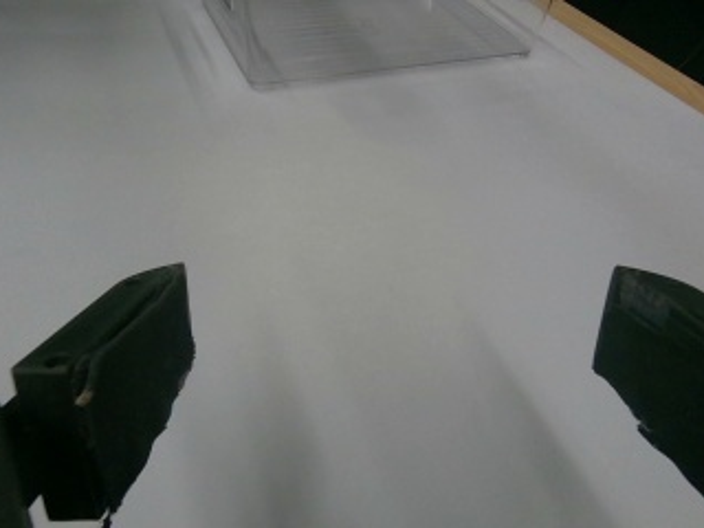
How far does the tray at pixel (364, 36) lie from the point of view of this shot (cm)? Round it. Just the number.
40
how far past pixel (47, 236) is pixel (665, 185), depth-wise
[cm] Round it. Just the number.
8
Give the depth of pixel (544, 449) relative to the camera. [cm] Round it. Just the number.
19
